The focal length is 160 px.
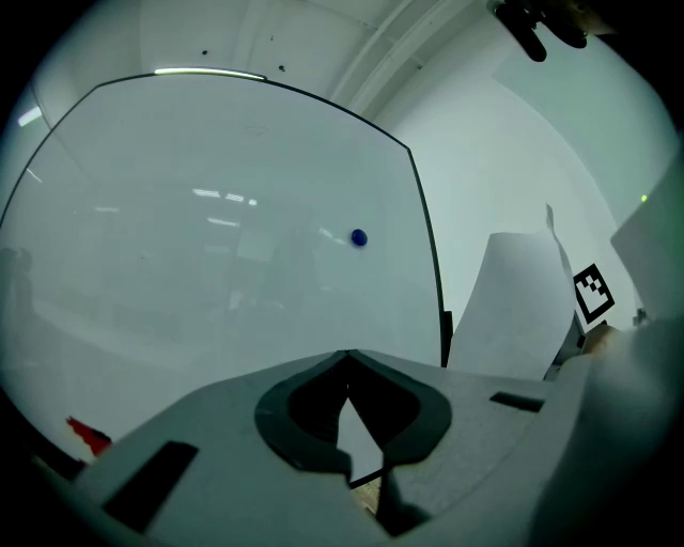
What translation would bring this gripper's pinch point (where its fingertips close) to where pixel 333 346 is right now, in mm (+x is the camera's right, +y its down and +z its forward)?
(-20, 43, 89)

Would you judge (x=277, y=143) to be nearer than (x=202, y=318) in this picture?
No

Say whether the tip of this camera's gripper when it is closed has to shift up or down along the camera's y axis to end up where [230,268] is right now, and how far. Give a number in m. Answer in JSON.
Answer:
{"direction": "up", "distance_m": 0.058}

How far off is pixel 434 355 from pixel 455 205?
0.798m

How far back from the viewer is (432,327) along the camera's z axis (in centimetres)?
31.1

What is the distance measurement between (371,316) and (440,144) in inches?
48.89

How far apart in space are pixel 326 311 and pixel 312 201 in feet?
0.547

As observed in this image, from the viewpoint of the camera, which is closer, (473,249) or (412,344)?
(412,344)

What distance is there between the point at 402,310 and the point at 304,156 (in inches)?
12.94

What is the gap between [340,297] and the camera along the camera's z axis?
0.220 m

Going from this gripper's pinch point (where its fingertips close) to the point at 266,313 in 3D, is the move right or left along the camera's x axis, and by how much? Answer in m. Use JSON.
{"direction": "left", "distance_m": 0.096}

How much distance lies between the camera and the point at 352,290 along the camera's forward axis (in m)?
0.234

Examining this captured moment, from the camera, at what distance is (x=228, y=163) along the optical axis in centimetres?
18.0

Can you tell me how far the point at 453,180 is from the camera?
2.421ft

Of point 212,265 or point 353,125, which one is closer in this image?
point 212,265

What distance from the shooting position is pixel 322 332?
0.642 ft

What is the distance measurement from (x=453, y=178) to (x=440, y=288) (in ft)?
2.600

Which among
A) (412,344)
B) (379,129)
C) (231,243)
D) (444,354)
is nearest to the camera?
(231,243)

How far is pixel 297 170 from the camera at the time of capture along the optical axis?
236 mm

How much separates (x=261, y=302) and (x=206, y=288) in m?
0.063

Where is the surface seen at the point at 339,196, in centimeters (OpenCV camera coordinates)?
(-0.7, -13.4, 26.5)

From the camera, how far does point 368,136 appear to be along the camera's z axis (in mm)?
373

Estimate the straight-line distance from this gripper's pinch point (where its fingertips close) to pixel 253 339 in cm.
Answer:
11.9

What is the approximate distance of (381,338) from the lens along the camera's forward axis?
0.785 ft

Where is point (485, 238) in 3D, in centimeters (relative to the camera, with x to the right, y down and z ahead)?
(64.6, -15.4, 58.5)

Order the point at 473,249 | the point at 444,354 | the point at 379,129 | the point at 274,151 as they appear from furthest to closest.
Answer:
the point at 473,249, the point at 379,129, the point at 444,354, the point at 274,151

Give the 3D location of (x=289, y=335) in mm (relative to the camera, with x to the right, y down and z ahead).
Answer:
(-64, 75, 177)
